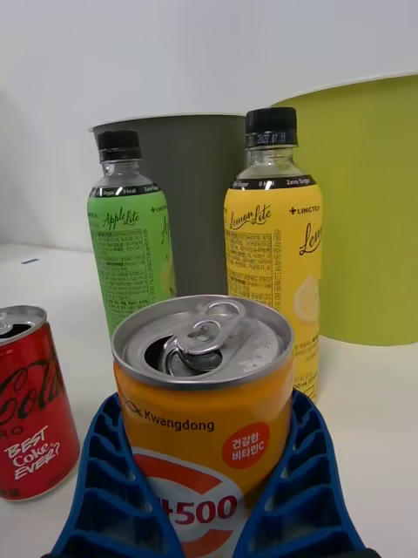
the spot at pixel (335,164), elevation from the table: 172 mm
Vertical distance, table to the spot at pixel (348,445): 0 mm
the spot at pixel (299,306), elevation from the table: 92 mm
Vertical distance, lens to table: 184 mm
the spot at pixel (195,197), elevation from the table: 144 mm
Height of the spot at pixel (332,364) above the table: 0 mm
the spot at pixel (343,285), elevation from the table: 61 mm
